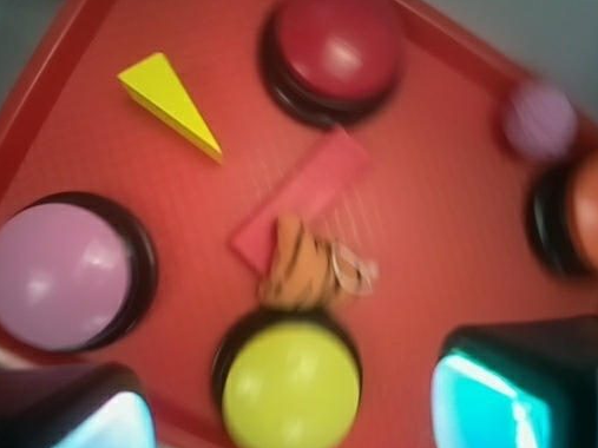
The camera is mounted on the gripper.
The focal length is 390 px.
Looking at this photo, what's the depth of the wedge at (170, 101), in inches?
7.8
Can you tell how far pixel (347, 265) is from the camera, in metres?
0.202
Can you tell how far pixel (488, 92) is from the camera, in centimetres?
25.5
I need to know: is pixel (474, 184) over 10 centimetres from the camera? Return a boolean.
true
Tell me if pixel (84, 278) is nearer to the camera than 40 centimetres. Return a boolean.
true
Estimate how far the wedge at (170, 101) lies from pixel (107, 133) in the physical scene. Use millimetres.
51
